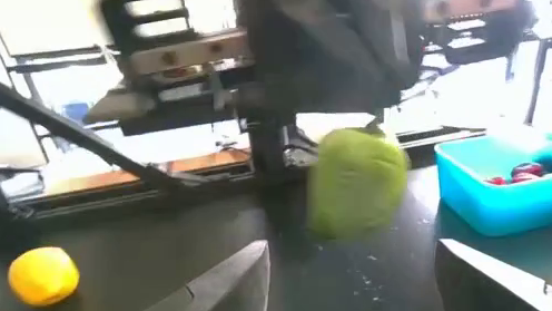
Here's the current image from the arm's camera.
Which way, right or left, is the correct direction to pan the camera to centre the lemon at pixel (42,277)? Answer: left
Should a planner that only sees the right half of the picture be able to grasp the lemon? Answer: no
